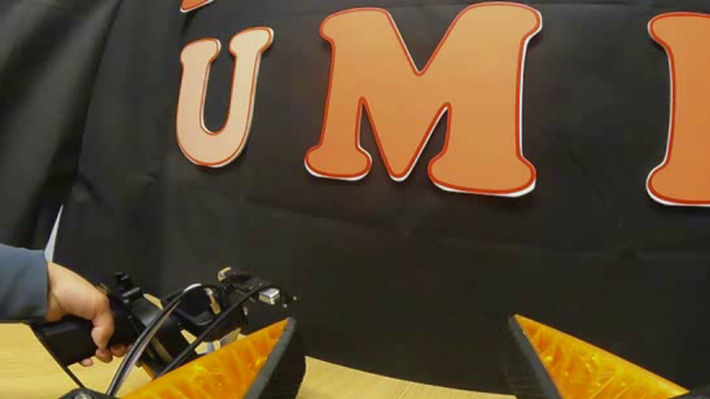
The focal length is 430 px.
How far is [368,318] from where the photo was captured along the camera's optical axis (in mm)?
579

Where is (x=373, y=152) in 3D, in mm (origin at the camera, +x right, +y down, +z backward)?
(25, -71, -547)

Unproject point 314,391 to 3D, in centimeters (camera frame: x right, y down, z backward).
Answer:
(-6.4, 31.0, -52.5)

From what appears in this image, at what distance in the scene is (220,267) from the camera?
28.45 inches

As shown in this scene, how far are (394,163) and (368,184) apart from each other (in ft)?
0.166

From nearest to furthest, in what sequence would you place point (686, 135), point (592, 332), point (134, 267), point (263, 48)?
point (686, 135) < point (592, 332) < point (263, 48) < point (134, 267)

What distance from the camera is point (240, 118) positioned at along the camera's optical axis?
2.214ft

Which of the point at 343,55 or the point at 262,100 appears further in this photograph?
the point at 262,100

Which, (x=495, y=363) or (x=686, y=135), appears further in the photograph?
(x=495, y=363)

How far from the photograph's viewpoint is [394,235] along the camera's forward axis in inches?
21.38

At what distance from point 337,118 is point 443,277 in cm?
28.6

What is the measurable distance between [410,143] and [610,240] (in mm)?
282

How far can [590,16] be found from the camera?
382mm

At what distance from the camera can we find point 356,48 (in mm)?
548

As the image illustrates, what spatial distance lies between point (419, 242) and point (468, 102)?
21.0 centimetres

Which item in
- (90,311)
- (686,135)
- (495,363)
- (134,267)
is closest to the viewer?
(90,311)

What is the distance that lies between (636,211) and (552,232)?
10.3cm

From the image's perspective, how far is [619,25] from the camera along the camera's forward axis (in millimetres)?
363

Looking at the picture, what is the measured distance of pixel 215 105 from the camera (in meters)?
0.711

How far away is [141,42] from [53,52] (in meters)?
0.230

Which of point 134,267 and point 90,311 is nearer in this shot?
point 90,311

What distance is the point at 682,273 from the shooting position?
35.6cm

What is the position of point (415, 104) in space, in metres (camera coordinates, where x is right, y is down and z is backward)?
(0.076, -0.137, -0.507)
